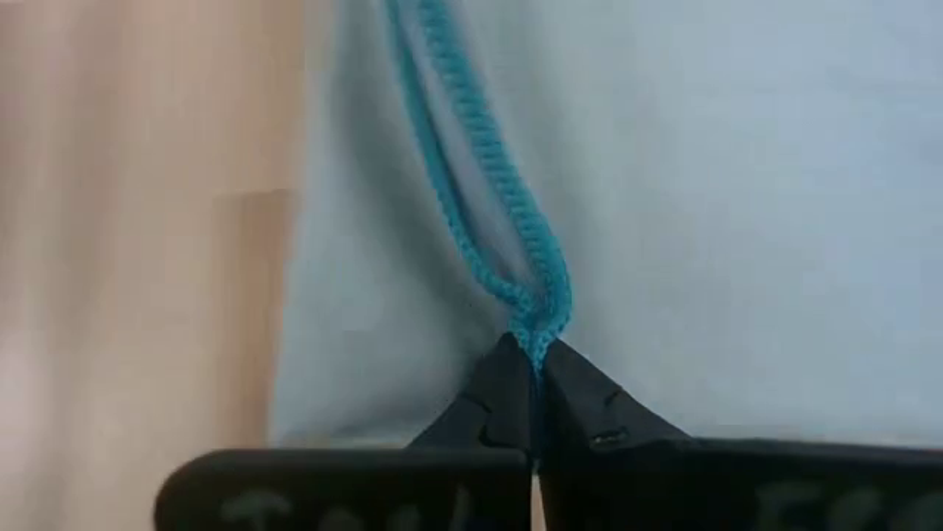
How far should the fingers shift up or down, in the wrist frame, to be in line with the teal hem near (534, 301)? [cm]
Up by 0.3 centimeters
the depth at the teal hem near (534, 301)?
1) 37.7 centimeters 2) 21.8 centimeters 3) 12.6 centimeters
3)
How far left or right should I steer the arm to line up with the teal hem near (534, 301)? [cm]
Right by 0.5 centimeters
